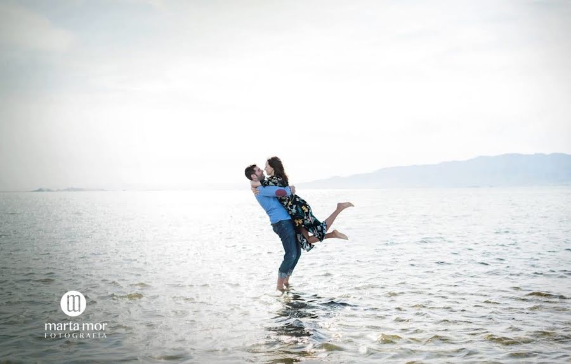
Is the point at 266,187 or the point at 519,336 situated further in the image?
the point at 266,187

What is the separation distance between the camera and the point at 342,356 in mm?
5793

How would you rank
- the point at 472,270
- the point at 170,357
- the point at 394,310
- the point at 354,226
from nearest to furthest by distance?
the point at 170,357 → the point at 394,310 → the point at 472,270 → the point at 354,226

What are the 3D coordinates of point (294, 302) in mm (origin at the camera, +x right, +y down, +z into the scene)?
(197, 2585, 9047)

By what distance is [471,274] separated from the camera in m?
11.8

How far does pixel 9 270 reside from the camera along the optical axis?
1308cm

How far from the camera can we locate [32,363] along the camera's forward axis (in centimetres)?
554

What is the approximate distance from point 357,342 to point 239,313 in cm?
273

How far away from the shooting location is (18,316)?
784 centimetres

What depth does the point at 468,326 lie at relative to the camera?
23.1 ft

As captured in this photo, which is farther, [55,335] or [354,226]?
[354,226]

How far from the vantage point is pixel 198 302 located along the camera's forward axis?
30.4 ft

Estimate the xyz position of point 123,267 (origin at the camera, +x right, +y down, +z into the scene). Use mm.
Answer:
(-5337, 2820, 13891)

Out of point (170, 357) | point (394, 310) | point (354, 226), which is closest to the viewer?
point (170, 357)

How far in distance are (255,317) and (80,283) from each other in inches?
233

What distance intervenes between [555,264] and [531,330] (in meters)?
7.80

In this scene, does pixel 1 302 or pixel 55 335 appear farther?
pixel 1 302

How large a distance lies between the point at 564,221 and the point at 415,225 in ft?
37.3

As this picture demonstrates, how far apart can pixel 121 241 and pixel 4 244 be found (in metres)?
5.29

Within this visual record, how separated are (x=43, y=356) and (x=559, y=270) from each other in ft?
42.3

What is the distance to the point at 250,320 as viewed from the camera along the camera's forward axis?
7.74 metres

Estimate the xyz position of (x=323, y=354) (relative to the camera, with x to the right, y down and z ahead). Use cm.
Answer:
(52, 239, 585)

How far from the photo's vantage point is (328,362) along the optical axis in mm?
5570
